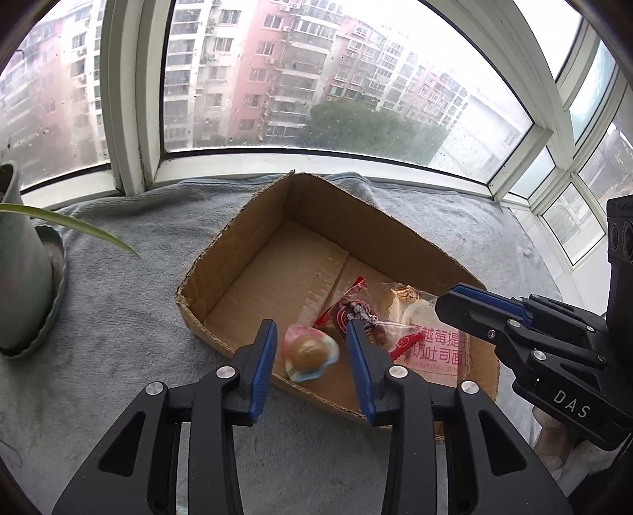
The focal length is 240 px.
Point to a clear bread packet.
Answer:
(435,352)

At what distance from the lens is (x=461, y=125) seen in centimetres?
36.9

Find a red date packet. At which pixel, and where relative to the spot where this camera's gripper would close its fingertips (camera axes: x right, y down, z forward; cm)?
[344,311], offset (2.6, 0.3, 5.7)

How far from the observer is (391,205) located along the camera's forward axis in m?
0.356

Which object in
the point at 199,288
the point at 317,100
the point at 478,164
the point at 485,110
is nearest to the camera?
the point at 199,288

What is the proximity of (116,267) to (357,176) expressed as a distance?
32.0 cm

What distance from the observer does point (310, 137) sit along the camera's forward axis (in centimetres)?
31.1

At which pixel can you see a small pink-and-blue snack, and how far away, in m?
(311, 352), 0.156 m

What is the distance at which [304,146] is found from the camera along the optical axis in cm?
32.1

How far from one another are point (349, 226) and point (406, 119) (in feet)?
0.812

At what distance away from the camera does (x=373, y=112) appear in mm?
305

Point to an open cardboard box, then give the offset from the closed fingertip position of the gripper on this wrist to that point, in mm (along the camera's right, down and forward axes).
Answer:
(237, 246), offset (-58, -48, 53)

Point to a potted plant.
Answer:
(19, 269)

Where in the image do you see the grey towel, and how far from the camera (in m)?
(118, 317), 0.153 m

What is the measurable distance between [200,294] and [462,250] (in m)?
0.394

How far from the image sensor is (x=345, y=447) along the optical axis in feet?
0.499

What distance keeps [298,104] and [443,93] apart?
25.9cm

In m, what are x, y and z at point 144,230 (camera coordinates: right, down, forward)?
(-0.171, -0.034, 0.206)

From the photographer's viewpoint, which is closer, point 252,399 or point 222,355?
point 252,399

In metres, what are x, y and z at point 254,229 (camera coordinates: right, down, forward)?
(-0.049, -0.029, 0.203)

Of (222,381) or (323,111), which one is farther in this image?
(323,111)

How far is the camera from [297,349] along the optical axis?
15.8cm

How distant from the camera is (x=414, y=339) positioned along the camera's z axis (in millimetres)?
177
